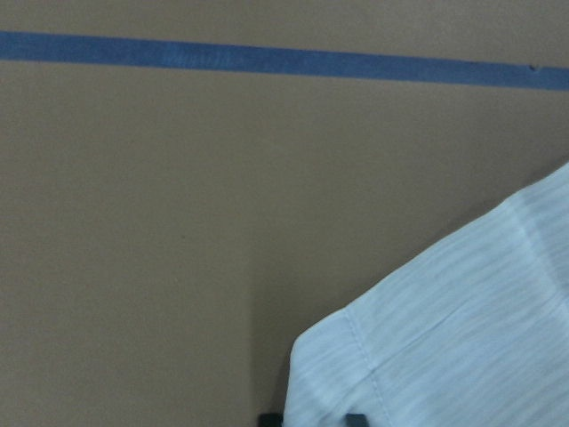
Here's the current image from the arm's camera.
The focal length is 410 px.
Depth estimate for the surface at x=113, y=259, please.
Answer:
14.4 centimetres.
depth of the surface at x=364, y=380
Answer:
15.3 centimetres.
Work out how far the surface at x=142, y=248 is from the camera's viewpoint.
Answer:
14.6 centimetres.
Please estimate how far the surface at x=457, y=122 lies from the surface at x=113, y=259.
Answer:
14.2 centimetres.
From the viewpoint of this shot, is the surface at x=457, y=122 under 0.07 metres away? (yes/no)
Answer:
No.
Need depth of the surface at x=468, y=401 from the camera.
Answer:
16.0 centimetres.
